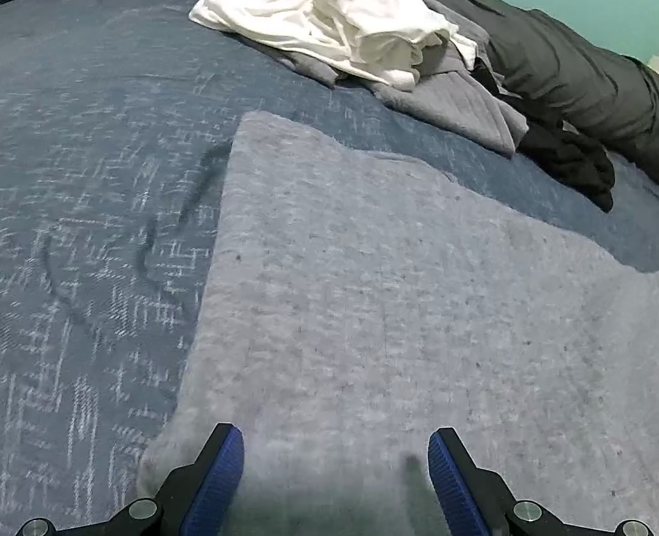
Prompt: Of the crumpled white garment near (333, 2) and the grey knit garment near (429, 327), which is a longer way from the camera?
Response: crumpled white garment

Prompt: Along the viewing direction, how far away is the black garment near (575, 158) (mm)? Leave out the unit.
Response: 486

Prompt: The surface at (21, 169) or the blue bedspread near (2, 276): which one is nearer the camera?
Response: blue bedspread near (2, 276)

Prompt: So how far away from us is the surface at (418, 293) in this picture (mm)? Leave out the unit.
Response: 191

